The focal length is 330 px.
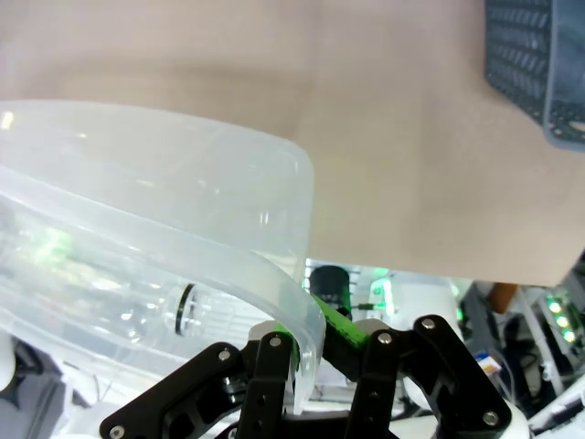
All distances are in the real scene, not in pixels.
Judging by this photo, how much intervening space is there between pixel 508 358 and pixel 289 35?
2.36m

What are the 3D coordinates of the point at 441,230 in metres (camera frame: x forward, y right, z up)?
(0.379, 0.181, -0.005)

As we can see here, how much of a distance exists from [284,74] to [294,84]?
0.045ft

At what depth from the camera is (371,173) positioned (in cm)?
34.3

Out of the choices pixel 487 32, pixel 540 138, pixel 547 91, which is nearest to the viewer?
pixel 547 91

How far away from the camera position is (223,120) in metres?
0.32

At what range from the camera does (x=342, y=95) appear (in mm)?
296

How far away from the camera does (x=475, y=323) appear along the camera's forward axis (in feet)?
4.92

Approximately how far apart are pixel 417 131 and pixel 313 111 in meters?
0.11

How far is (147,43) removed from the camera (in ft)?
0.89

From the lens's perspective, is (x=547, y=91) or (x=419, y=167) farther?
(x=419, y=167)

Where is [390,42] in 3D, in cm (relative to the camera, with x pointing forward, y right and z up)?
(26.2, 8.9, 16.7)

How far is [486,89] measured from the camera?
275mm

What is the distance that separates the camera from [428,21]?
245mm

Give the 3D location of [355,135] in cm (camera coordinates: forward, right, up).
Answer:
(32.0, 6.2, 9.0)

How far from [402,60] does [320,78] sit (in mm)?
80

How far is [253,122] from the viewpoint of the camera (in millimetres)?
318

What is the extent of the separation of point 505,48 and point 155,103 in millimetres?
339

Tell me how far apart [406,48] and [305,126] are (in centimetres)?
12.5

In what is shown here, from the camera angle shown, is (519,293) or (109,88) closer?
(109,88)

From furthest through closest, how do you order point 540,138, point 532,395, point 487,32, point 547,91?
point 532,395 → point 540,138 → point 487,32 → point 547,91

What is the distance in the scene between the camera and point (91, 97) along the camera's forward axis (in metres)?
0.30

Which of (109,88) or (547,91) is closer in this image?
(547,91)
